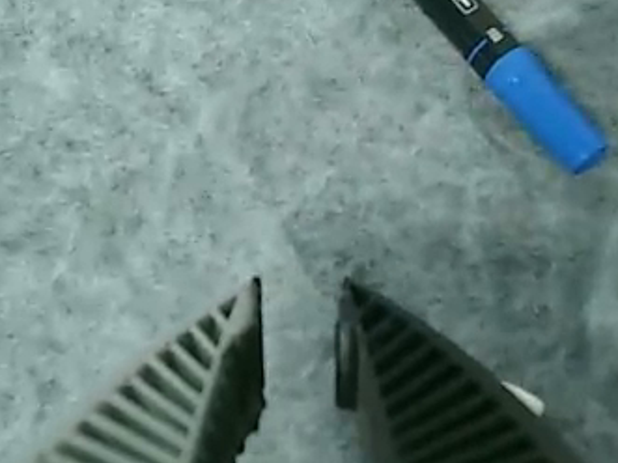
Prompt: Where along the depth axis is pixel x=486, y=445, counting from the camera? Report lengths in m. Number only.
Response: 0.098

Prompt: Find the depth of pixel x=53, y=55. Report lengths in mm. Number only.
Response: 171

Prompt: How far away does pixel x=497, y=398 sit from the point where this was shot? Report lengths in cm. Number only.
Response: 10.7

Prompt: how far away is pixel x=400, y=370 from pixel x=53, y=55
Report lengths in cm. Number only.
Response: 10.1

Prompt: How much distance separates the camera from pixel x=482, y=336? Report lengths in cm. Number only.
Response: 14.5

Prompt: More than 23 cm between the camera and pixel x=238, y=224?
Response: no

